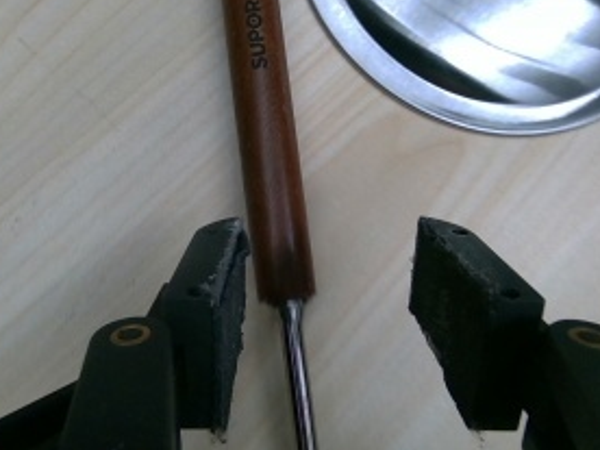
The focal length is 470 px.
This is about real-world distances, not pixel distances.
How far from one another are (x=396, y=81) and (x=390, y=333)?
83 mm

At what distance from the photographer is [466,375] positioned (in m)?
0.08

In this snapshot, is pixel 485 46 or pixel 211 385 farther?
pixel 485 46

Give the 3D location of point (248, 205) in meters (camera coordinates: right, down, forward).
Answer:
(-0.016, -0.006, 0.146)

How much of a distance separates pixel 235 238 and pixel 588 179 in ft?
0.43

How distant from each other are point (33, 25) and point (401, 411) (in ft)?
0.57

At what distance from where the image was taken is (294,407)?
142 mm

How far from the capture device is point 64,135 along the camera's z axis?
15.0 cm

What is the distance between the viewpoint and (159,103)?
0.502 ft

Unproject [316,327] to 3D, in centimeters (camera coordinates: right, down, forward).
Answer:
(0.5, 3.2, 14.9)

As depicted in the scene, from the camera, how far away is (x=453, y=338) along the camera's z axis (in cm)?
8.3

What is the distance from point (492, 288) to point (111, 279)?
115mm

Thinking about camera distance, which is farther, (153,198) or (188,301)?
(153,198)

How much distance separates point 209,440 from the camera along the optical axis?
0.14m

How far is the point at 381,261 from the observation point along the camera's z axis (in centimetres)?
15.3

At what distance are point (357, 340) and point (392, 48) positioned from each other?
0.10 m

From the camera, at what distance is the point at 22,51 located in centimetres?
15.1

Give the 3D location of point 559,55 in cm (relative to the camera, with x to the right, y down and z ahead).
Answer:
(8.9, -5.8, 16.3)

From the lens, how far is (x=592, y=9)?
0.17 metres

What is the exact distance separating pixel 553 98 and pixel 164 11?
0.14 meters

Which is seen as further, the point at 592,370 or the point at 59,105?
the point at 59,105
